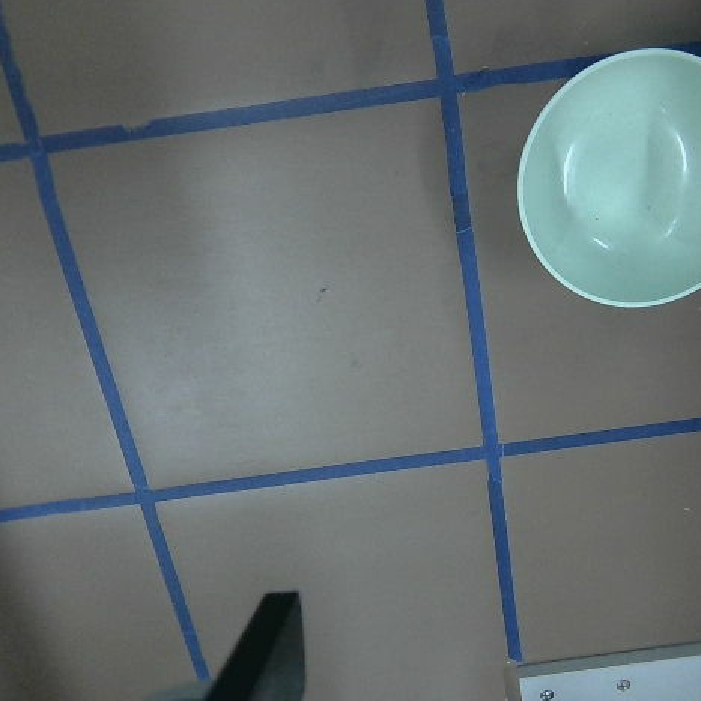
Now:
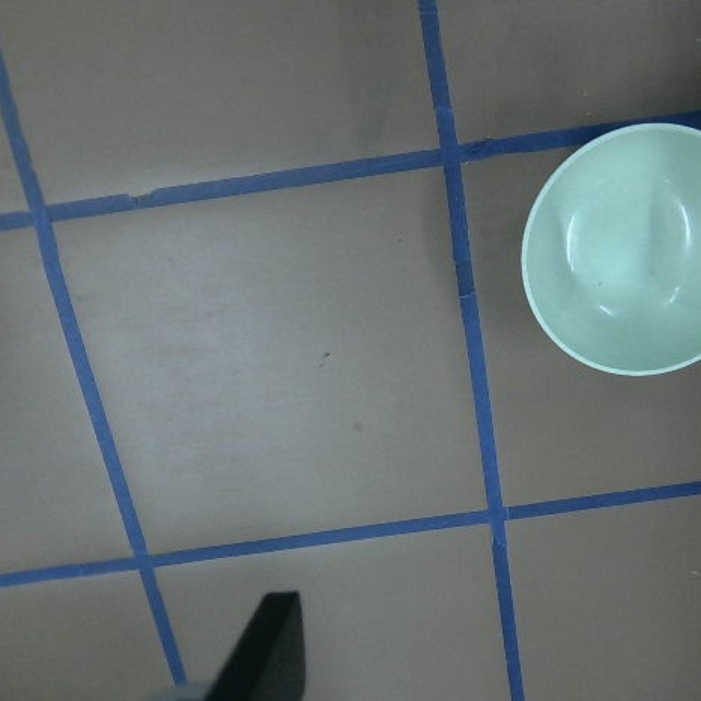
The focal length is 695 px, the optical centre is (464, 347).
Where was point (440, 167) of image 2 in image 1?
[436, 98]
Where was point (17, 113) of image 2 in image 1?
[10, 41]
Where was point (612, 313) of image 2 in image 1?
[609, 247]
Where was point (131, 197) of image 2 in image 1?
[126, 128]
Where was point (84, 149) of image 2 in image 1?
[79, 78]
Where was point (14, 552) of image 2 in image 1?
[16, 487]
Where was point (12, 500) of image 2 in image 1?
[14, 435]
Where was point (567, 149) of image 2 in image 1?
[565, 78]
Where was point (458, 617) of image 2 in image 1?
[454, 552]
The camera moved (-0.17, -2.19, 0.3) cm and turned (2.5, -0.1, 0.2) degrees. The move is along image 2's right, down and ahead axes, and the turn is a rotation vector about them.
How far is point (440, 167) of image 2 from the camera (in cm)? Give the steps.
In image 1: (436, 98)
Lens distortion: small
Corrected for the turn = (436, 98) rotated by (-2.5, 0.1, -0.2) degrees = (437, 132)
Shift in y = 132 − 167 = -35 px
Pixels from centre = 132 − 347 = -215 px
Depth = (focal length × move down − pixels from centre × move ahead) / shift = (695 × (-2.19) − (-215) × 0.3) / (-35) = (-1522.05 − (-64.5)) / (-35) = -1457.55 / (-35) = 41.6 cm
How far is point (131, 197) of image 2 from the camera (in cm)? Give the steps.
In image 1: (126, 128)
Lens distortion: small
Corrected for the turn = (126, 128) rotated by (-2.5, 0.1, -0.2) degrees = (131, 162)
Shift in y = 162 − 197 = -35 px
Pixels from centre = 162 − 347 = -185 px
Depth = (focal length × move down − pixels from centre × move ahead) / shift = (695 × (-2.19) − (-185) × 0.3) / (-35) = (-1522.05 − (-55.5)) / (-35) = -1466.55 / (-35) = 41.9 cm
